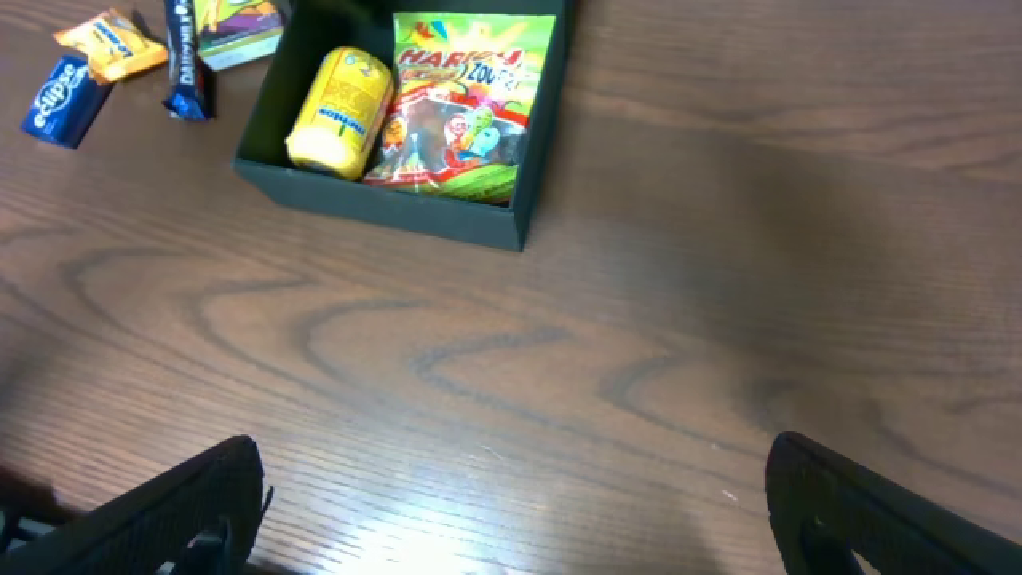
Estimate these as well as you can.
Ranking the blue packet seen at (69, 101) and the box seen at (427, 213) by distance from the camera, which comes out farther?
The blue packet
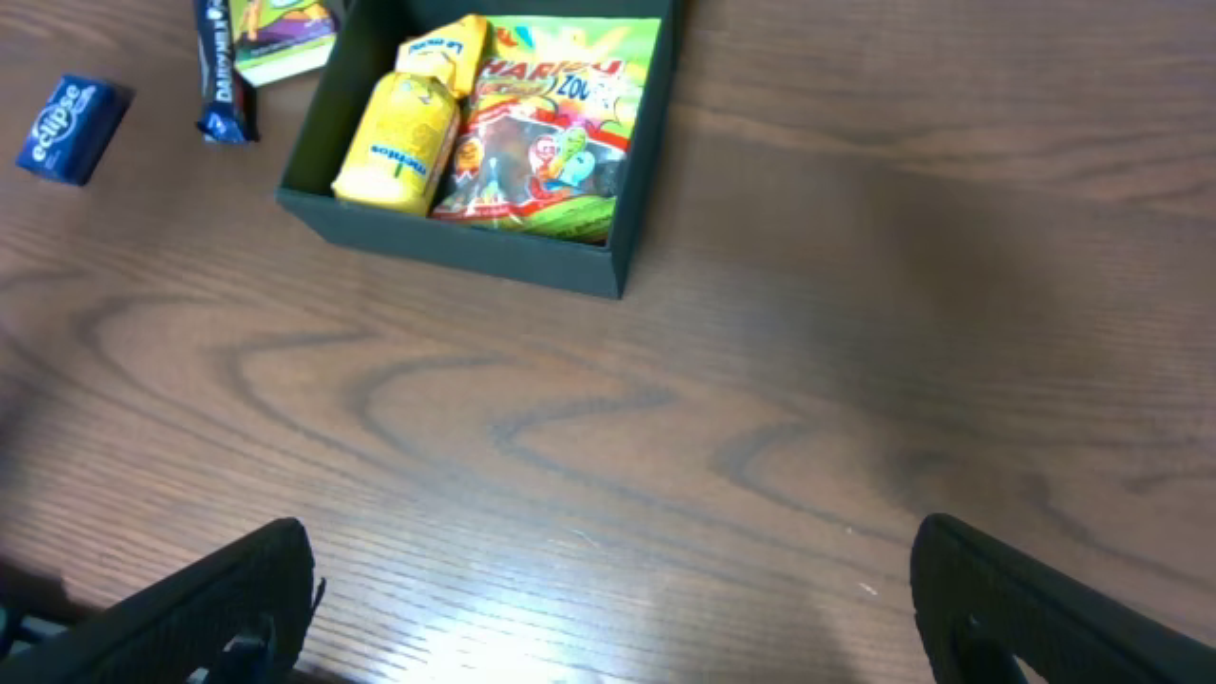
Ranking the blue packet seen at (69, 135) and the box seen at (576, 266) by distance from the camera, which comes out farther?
The blue packet
